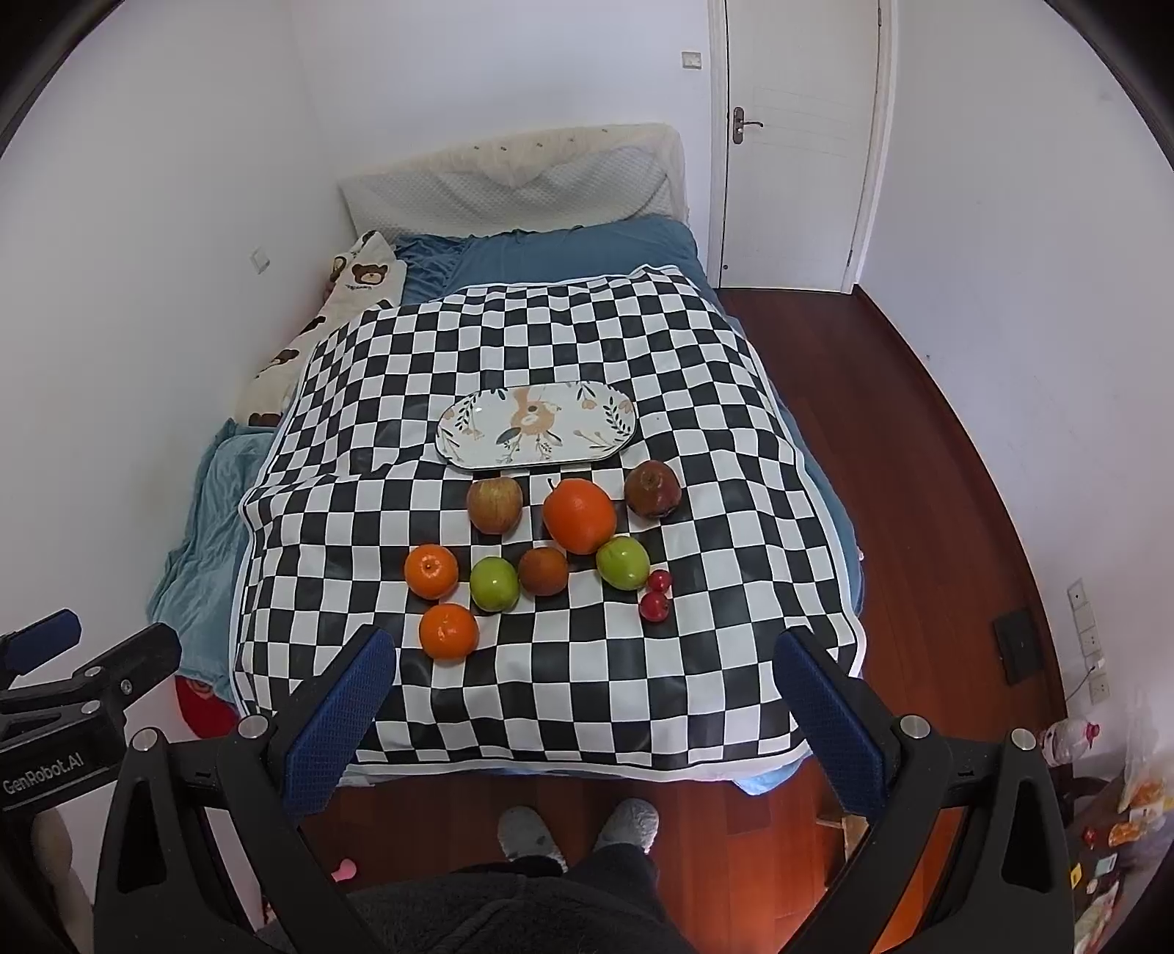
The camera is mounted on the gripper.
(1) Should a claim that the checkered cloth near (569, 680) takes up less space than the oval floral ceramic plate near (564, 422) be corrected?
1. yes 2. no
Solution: 1
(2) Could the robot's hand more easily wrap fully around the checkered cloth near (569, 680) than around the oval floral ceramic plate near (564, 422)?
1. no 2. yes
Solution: 1
